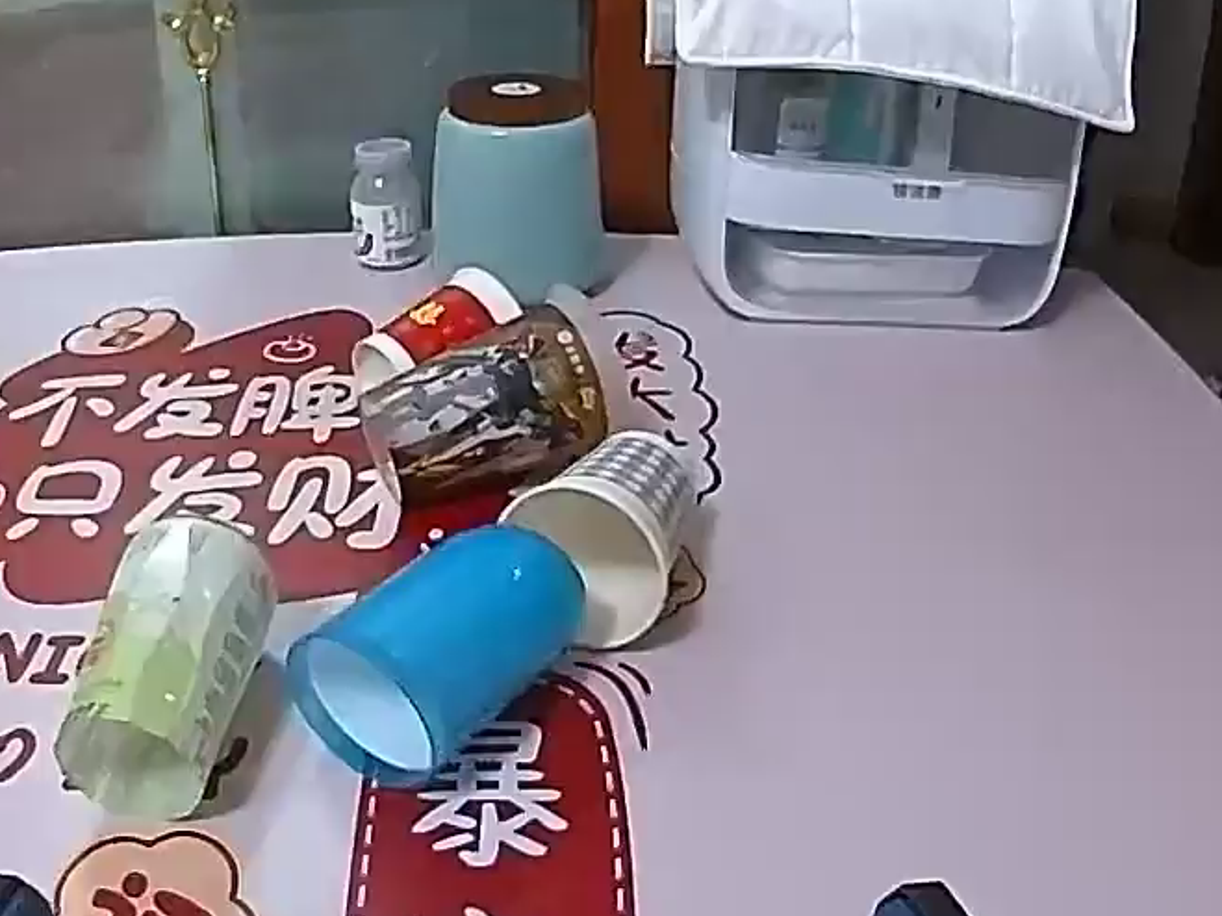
[request] Suppose the left side of the image were blacked out. Would the blue cup at pixel (425, 653) be hidden?
[reply] yes
[request] Suppose the picture is reflected across a vertical line. Would the blue cup at pixel (425, 653) then sit to the right or left of the white paper cup at pixel (620, 510)?
[reply] right
[request] First claim: the teal canister is not nearer the camera than the blue cup at pixel (425, 653). Second claim: the blue cup at pixel (425, 653) is not nearer the camera than the teal canister. Which is accurate, the second claim or the first claim?
[reply] the first claim
